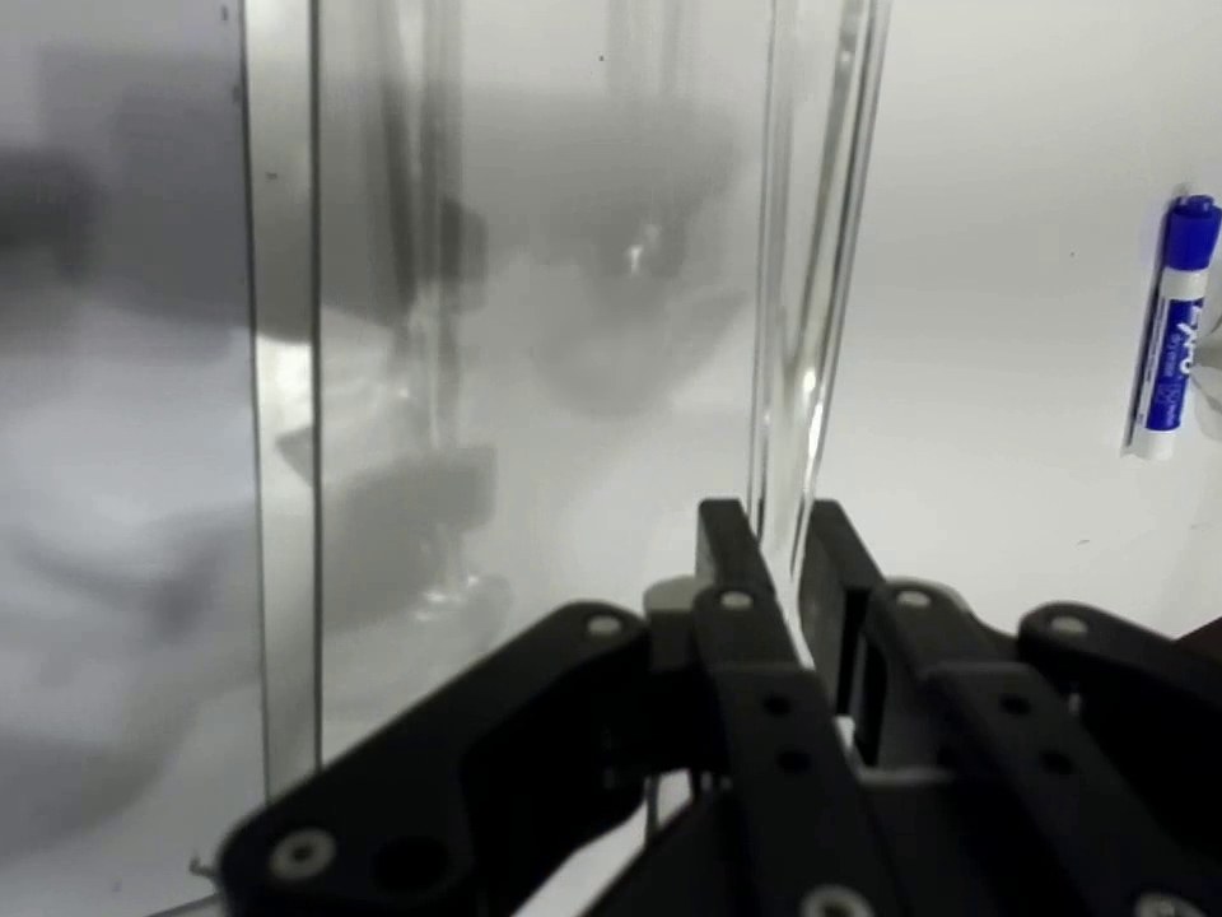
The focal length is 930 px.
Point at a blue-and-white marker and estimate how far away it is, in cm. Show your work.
Pixel: (1171, 331)
Endpoints: (1145, 456), (1198, 194)
Size in the image = √((1198 − 1145)² + (456 − 194)²) = 267 px
Physical size ≈ 11.8 cm
Distance = focal length × physical size ÷ size in the image = 930 × 11.8 ÷ 267 = 41.1 cm
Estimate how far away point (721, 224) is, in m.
0.25
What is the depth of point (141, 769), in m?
0.21
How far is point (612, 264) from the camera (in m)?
0.24
